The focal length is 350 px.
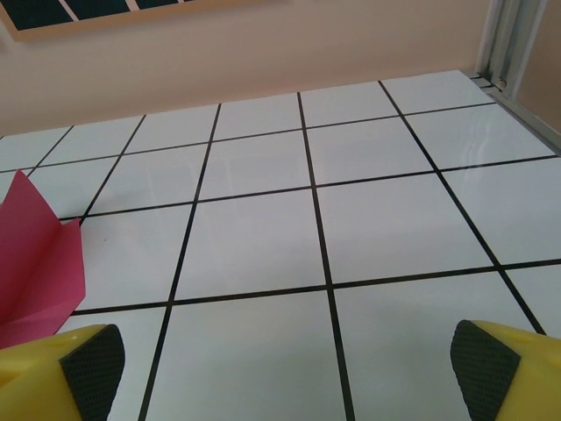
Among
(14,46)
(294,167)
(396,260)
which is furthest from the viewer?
(14,46)

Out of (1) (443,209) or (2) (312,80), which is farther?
(2) (312,80)

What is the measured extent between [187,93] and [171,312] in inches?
13.30

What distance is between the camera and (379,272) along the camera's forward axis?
214mm

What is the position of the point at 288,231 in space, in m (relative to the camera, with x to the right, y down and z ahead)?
(0.006, 0.013, 0.252)

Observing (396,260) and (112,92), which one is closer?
(396,260)

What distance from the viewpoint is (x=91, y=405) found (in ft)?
0.26

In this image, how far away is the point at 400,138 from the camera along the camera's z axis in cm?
32.5

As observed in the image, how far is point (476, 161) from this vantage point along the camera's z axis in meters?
0.28

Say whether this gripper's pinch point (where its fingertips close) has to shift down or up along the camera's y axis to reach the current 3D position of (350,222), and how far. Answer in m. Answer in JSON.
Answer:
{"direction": "up", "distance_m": 0.029}

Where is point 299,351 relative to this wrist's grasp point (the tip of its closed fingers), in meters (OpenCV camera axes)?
(0.008, 0.038, 0.091)

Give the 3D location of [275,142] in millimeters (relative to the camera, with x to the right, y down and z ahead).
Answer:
(-5, -72, 349)

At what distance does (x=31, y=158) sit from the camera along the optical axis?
15.71 inches

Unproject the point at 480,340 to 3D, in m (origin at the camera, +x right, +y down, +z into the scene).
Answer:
(0.047, 0.030, 0.080)

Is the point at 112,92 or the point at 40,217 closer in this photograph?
the point at 40,217

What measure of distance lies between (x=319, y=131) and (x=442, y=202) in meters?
0.15

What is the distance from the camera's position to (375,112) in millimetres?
367

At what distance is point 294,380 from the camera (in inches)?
6.80

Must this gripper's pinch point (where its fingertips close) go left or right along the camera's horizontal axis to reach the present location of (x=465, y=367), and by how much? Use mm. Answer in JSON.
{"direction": "right", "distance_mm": 45}

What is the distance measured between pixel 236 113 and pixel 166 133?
8.4 cm

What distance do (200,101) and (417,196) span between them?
1.069 ft

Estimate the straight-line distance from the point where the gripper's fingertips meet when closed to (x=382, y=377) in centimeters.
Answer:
10.0

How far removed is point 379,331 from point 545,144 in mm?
231

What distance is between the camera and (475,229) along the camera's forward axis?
229 mm

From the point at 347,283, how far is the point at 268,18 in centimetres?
34.6

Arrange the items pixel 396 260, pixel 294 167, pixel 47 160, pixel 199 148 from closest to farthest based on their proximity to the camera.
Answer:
1. pixel 396 260
2. pixel 294 167
3. pixel 199 148
4. pixel 47 160

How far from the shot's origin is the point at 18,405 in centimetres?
5.9
